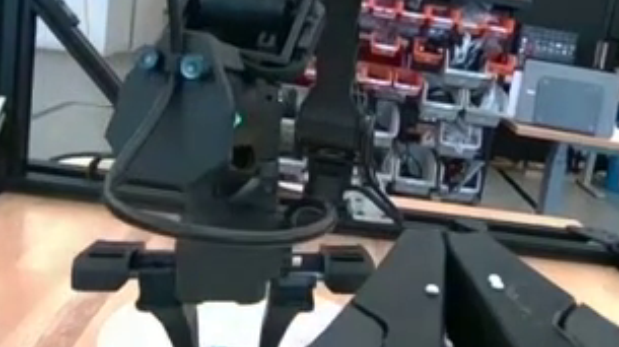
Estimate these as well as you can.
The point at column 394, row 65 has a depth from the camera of 92.7 inches.
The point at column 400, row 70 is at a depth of 92.3 inches.
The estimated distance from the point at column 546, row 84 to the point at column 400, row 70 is 20.4 inches.
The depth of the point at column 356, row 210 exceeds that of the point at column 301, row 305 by 14.7 inches.
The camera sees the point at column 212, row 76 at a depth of 12.9 inches.
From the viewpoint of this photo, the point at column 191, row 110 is 12.9 inches away.
